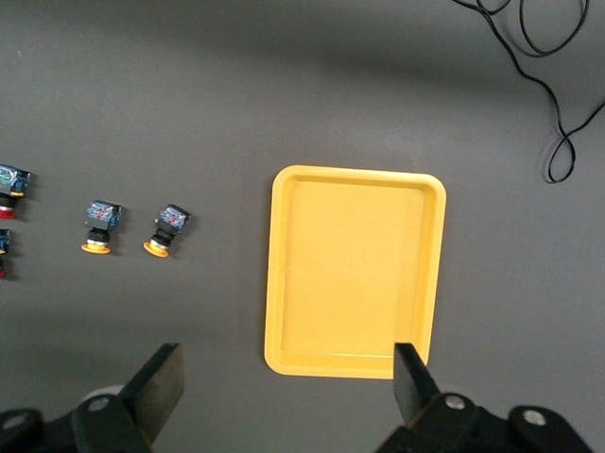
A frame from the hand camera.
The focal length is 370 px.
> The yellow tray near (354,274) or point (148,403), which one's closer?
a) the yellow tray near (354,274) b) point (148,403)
b
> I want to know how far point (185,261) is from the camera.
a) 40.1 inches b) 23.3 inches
b
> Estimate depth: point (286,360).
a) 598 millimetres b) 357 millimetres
a
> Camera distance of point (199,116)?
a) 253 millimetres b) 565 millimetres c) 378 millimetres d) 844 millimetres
b
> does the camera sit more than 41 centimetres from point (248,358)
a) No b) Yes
b
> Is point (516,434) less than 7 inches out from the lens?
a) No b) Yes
b
